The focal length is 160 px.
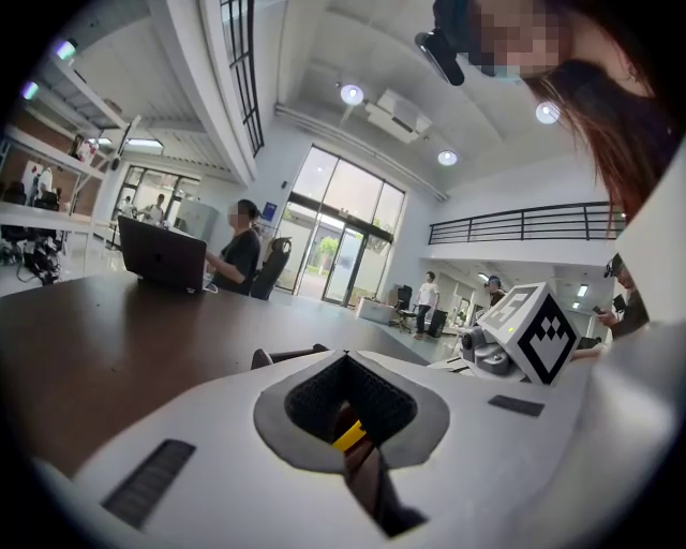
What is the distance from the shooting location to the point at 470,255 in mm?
3648

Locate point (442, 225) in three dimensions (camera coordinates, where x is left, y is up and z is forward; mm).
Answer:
(-3216, 1552, 4766)

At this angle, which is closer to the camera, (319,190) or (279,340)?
(279,340)

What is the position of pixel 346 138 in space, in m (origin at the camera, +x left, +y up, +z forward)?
(-0.056, 3.665, 3.684)

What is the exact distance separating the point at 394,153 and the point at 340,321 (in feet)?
17.791

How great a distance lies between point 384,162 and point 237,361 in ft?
17.671

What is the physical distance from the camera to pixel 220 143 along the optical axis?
161.2cm

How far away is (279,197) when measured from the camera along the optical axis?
3633mm

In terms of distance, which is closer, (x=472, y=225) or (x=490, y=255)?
(x=490, y=255)

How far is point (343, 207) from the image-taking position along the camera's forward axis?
4.416m

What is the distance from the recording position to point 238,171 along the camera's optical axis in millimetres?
2489

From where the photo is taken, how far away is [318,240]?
4.315m

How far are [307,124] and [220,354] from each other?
518.3 cm

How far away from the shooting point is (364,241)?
4.720 meters

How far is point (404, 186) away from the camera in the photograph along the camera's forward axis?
15.824 feet

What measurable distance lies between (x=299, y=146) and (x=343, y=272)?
376.0 cm

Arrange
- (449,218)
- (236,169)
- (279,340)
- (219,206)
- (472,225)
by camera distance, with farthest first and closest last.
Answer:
(449,218)
(472,225)
(219,206)
(236,169)
(279,340)

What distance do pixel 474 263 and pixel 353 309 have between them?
12.511ft

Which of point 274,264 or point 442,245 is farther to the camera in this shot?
point 442,245

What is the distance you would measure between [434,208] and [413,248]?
1.832 m

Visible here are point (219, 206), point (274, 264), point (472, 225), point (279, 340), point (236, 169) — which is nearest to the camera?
point (279, 340)

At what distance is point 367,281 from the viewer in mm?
4868

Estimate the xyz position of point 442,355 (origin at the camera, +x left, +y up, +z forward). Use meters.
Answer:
(-1.866, -1.591, 2.629)
